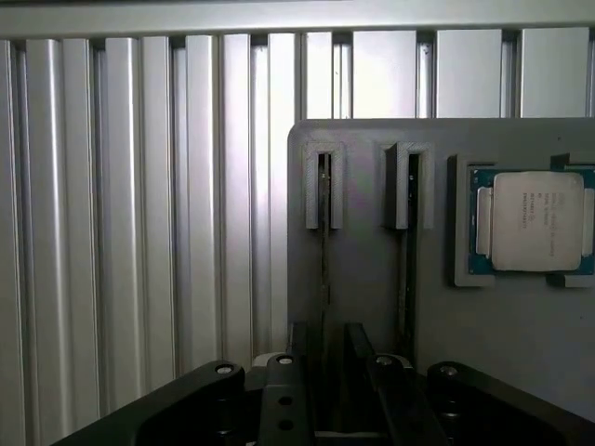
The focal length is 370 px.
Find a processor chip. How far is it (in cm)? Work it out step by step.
Location: (537, 204)
Endpoints: (536, 270), (539, 171)
Size in the image = sqrt((539 - 536)**2 + (270 - 171)**2) = 99 px
Actual size ~ 4.2 cm
Distance = focal length * actual size / size in the image = 370 * 4.2 / 99 = 15.7 cm
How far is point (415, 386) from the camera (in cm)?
9.1
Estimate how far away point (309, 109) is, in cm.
17.7
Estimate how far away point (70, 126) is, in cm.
18.3
